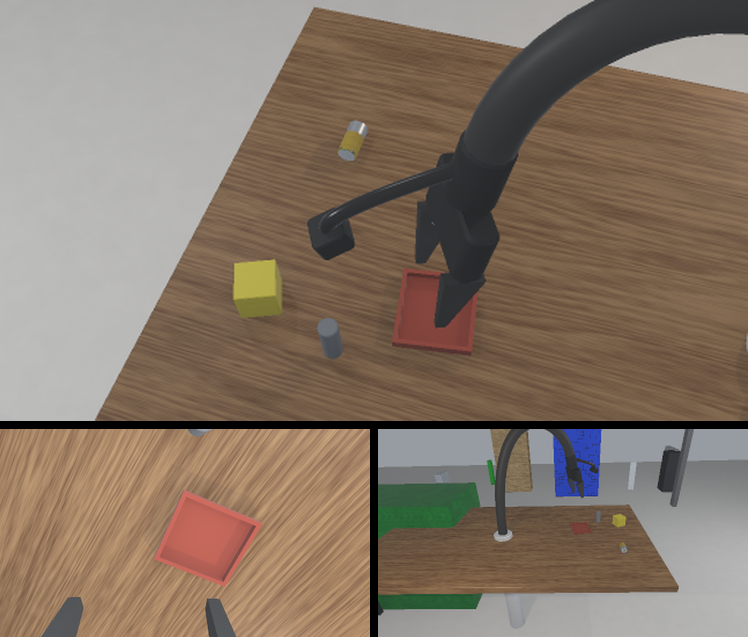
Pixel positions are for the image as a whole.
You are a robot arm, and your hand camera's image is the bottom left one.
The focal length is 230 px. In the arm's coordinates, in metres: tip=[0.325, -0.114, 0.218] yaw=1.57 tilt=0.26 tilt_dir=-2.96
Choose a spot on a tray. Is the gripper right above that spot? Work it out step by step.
Tray: at (206, 539)
Going straight down, the gripper lands at: (160, 521)
Offset right in the picture ≈ 0.057 m
Offset up in the picture ≈ -0.021 m
Picture right, in the arm's axes = (cos(yaw), sin(yaw)) = (cos(1.57), sin(1.57)) = (0.001, 1.000)
Picture up, in the arm's axes = (-sin(yaw), cos(yaw)) = (-1.000, 0.001)
Move = offset right * picture right + offset up * picture up = 0.057 * (0.001, 1.000) + (-0.021) * (-1.000, 0.001) = (0.021, 0.057) m
New position = tip + move = (0.325, -0.114) + (0.021, 0.057) = (0.346, -0.057) m
Length of the move = sqrt(0.021^2 + 0.057^2) = 0.061 m
Lined up (within 0.02 m)? 0.061 >= 0.02, so no
